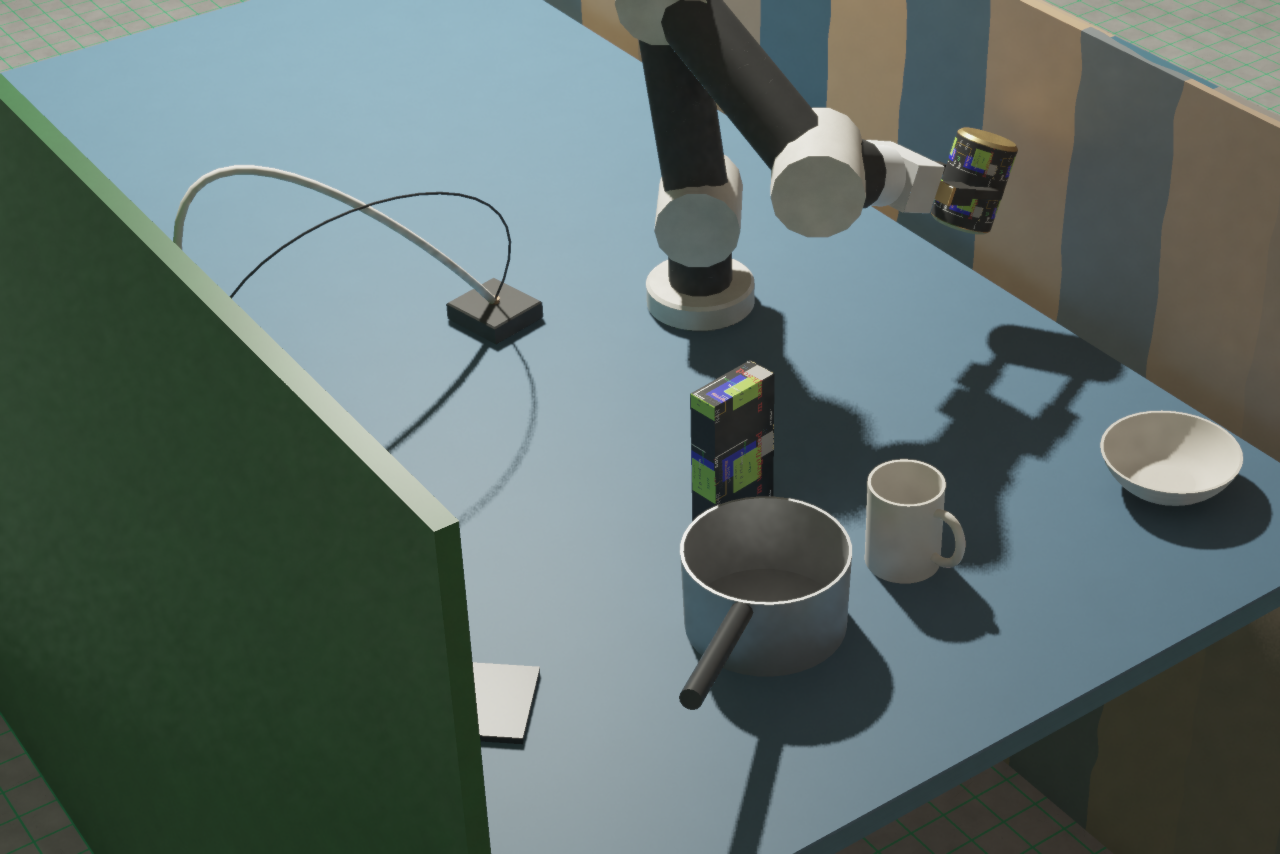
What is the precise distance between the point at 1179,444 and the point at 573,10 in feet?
4.610

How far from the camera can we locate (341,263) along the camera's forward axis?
281.2 centimetres

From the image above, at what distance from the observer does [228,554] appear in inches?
76.65

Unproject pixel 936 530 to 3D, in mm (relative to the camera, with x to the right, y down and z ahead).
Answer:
(303, 106, 2239)

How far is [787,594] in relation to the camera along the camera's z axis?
2.247 metres

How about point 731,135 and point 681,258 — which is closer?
point 681,258

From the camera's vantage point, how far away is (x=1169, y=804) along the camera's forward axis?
9.374 ft

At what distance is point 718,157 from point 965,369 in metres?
0.383

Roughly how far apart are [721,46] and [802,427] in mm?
438

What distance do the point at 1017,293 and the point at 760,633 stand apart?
80.8 cm

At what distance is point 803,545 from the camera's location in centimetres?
224.9

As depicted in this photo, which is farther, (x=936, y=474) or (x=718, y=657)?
(x=936, y=474)

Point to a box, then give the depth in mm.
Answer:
[732,438], 2253 mm

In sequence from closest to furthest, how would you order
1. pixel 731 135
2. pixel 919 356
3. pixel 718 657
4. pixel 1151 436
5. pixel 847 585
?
pixel 718 657 → pixel 847 585 → pixel 1151 436 → pixel 919 356 → pixel 731 135

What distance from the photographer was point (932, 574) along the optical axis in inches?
89.40

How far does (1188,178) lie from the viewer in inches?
95.11

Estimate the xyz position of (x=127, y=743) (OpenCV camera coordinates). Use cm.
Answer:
(-61.0, 37.7, 260.3)

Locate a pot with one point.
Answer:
[762,569]

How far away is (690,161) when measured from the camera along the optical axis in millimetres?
2550
